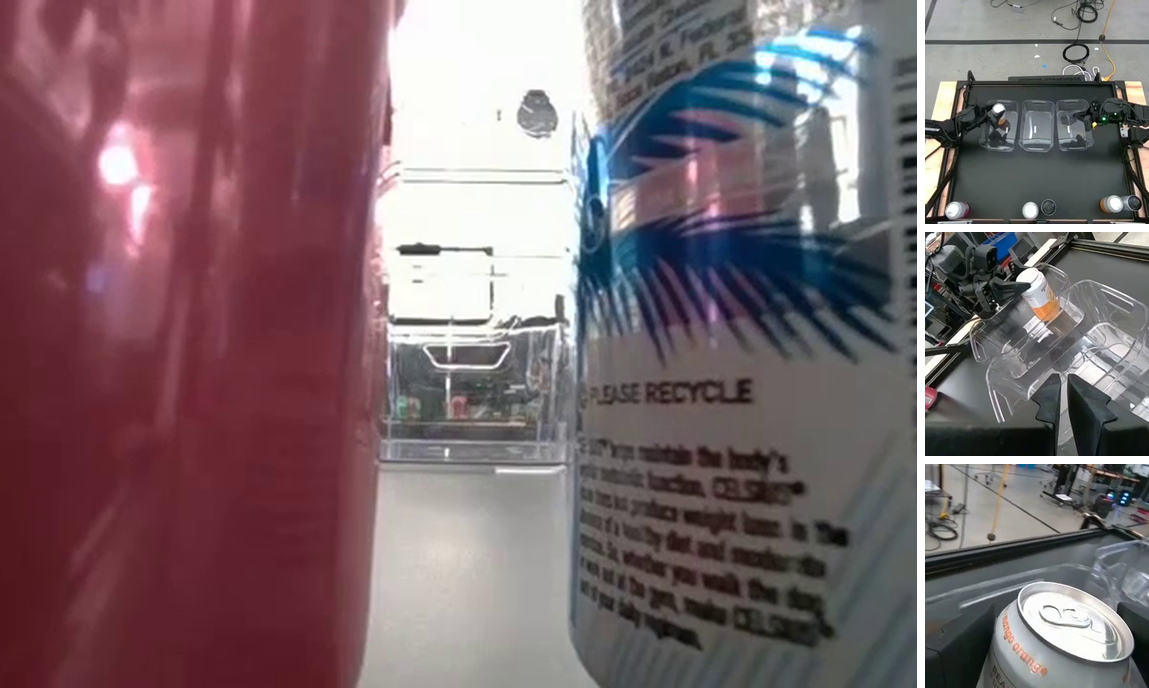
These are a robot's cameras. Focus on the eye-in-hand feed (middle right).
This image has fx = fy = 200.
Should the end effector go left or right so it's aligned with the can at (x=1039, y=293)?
left

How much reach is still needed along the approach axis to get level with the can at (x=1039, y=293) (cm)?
about 35.0 cm

